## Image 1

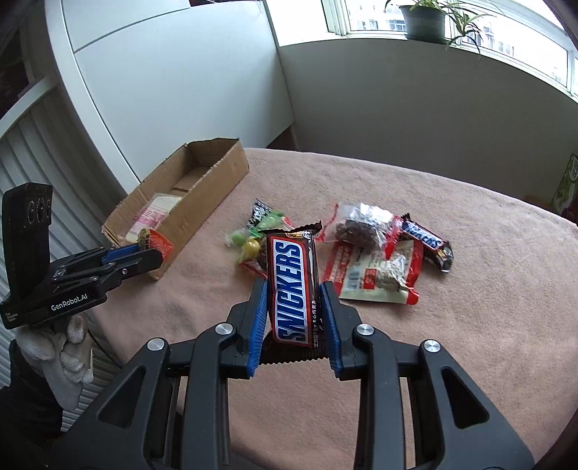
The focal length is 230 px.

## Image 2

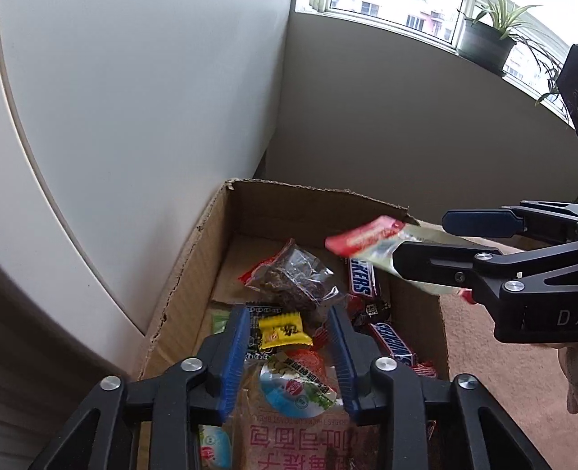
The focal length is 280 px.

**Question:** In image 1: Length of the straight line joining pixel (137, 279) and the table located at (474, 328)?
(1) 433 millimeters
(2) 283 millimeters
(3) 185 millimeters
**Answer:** 1

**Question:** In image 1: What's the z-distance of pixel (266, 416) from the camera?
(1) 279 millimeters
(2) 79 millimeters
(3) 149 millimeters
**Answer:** 3

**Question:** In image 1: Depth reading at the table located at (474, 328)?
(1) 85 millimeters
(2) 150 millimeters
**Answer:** 2

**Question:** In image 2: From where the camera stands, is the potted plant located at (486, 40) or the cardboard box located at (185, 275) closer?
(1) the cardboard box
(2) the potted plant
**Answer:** 1

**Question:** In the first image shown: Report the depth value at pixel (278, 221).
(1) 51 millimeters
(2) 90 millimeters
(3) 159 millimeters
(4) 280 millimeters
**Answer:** 4

